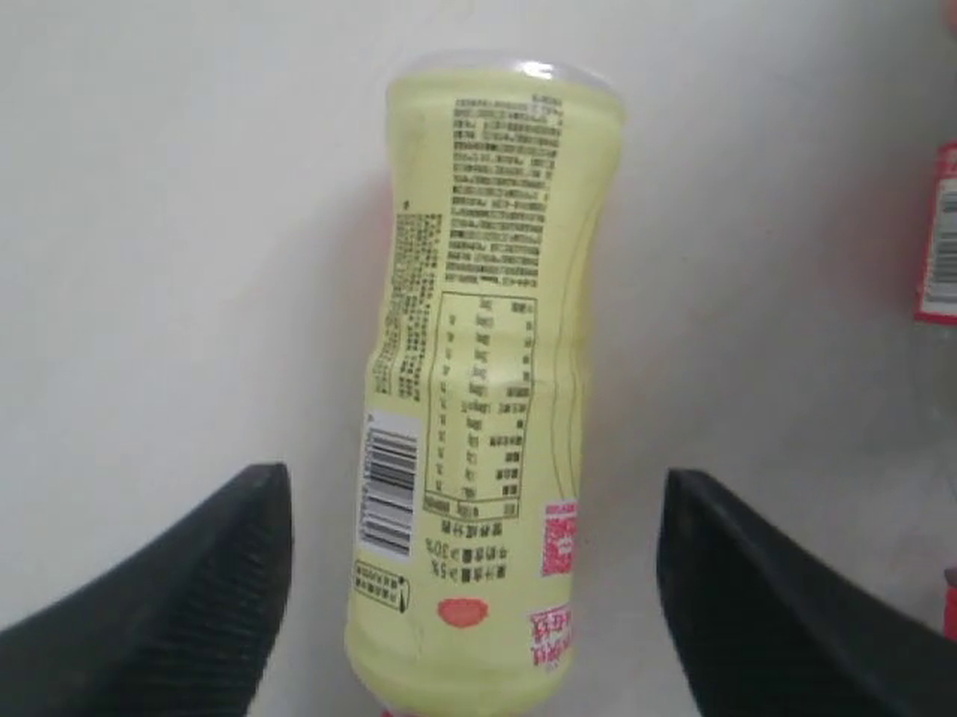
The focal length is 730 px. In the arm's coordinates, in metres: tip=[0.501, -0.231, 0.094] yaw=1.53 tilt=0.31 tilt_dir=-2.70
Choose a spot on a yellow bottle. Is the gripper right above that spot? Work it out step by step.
Yellow bottle: at (479, 375)
Where the gripper would land: (517, 437)
Error right in the image ≈ -0.010 m
Error up in the image ≈ 0.015 m
Image right, in the arm's axes = (cos(yaw), sin(yaw)) = (cos(1.53), sin(1.53)) = (0.041, 0.999)
Image up, in the arm's axes = (-sin(yaw), cos(yaw)) = (-0.999, 0.041)
Move = error right × image right + error up × image up = -0.010 × (0.041, 0.999) + 0.015 × (-0.999, 0.041) = (-0.015, -0.009) m
Goal = tip + move = (0.501, -0.231) + (-0.015, -0.009) = (0.486, -0.240) m
Length of the move = √((-0.015)² + (-0.009)²) = 0.017 m
Lined up (within 0.02 m)? 0.017 < 0.02, so yes
